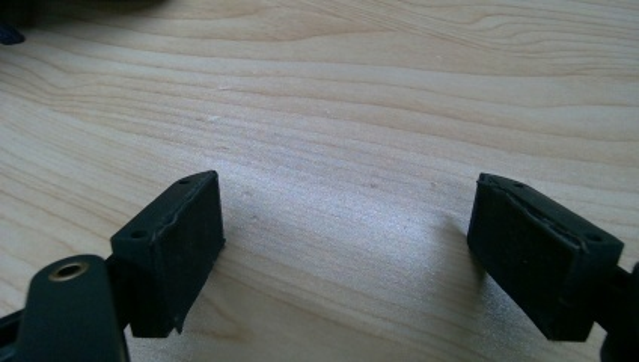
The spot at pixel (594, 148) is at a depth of 11.9 cm.
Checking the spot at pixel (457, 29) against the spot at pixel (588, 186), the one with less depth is the spot at pixel (588, 186).
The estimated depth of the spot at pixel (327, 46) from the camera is 14.2 cm.
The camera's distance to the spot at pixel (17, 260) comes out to 9.9 cm.
